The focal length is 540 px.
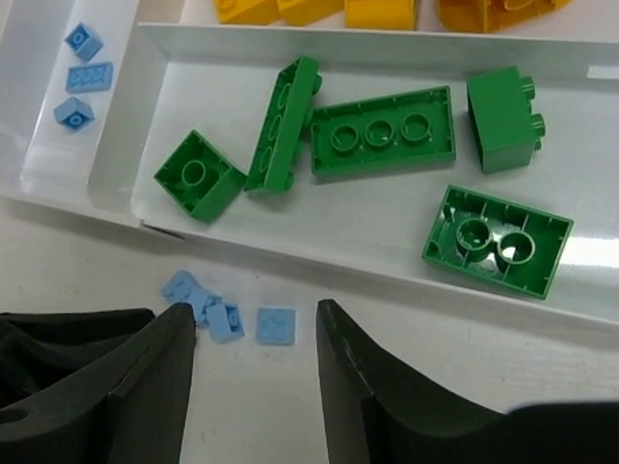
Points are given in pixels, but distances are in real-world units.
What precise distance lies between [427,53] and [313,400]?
0.537 ft

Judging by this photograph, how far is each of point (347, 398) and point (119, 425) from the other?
0.034 metres

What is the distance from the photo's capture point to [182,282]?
26.9 cm

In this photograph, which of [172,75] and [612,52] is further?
[172,75]

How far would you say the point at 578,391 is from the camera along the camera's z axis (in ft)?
0.707

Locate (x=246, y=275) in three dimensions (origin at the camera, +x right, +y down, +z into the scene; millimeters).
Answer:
(-32, 22, 268)

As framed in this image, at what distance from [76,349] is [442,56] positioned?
0.194 m

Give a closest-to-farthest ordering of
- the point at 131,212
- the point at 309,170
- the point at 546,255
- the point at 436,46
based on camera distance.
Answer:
the point at 546,255 → the point at 436,46 → the point at 309,170 → the point at 131,212

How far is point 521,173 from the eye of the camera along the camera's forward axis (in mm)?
235

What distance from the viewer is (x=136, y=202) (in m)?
0.292

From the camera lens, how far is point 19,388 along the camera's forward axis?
154mm

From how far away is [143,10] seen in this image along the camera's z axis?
0.907 ft

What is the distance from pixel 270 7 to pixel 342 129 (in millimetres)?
77

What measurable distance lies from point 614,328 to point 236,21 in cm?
22.2

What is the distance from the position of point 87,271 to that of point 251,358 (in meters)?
0.113

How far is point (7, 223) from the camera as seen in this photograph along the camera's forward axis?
0.326 meters

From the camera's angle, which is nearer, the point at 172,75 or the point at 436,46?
the point at 436,46

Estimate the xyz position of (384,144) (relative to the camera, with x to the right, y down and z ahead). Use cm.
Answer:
(3.3, -3.9, 24.3)

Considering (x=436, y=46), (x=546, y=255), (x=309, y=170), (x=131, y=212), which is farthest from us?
(x=131, y=212)

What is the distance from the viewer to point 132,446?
0.081m

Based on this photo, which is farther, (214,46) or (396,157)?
(214,46)

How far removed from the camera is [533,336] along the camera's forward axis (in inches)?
8.82

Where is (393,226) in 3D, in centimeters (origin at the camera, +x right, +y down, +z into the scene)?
(3.8, -0.2, 24.7)
